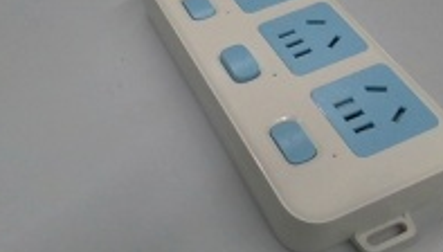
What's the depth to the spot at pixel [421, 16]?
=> Roughly 252 mm
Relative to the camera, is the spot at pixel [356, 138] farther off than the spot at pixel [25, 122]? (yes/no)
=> No
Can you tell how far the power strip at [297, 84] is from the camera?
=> Roughly 192 mm
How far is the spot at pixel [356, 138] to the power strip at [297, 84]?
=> Roughly 31 mm
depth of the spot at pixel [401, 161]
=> Roughly 171 mm
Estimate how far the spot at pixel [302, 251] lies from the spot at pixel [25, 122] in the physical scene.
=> Roughly 137 mm
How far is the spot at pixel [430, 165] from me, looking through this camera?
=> Roughly 169 mm
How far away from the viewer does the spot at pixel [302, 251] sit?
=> Roughly 178 mm
